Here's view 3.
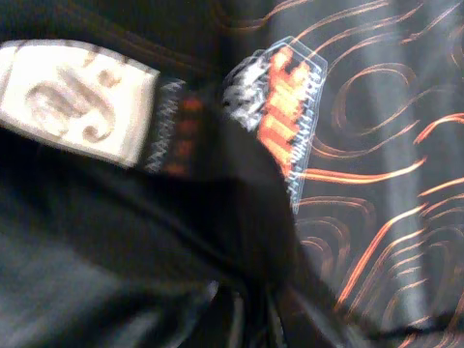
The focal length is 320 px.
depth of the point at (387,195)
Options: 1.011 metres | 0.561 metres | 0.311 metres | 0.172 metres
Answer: 0.172 metres
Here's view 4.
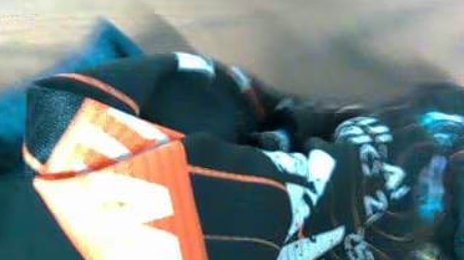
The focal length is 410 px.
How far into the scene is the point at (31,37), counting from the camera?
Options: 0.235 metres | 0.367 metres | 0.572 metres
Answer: 0.367 metres
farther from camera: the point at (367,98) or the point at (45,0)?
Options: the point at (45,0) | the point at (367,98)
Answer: the point at (45,0)
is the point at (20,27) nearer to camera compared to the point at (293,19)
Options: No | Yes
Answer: No
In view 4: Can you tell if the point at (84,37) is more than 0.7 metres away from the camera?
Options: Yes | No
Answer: No
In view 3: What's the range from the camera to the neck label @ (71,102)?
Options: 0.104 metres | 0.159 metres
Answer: 0.104 metres
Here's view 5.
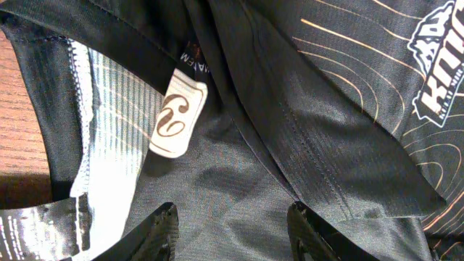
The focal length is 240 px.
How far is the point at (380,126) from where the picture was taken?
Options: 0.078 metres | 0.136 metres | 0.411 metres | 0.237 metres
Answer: 0.136 metres
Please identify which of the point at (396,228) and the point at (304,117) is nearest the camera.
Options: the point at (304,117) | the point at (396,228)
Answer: the point at (304,117)
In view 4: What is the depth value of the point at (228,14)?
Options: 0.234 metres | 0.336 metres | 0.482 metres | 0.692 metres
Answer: 0.336 metres
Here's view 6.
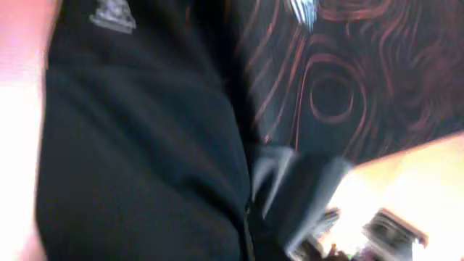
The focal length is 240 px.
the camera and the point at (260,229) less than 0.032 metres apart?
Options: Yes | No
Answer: No
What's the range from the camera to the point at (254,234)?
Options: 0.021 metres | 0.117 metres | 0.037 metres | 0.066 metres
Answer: 0.066 metres
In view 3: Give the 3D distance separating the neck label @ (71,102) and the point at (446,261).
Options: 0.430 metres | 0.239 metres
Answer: 0.239 metres
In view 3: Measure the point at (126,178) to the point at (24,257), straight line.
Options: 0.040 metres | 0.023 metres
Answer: 0.040 metres
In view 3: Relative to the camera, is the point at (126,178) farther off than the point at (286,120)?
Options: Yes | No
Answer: No
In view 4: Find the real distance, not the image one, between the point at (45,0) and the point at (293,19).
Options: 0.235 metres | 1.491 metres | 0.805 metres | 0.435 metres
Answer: 0.235 metres
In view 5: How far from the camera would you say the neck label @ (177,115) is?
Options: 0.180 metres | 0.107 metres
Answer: 0.107 metres
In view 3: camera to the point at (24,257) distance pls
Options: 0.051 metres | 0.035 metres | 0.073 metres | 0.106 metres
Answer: 0.106 metres
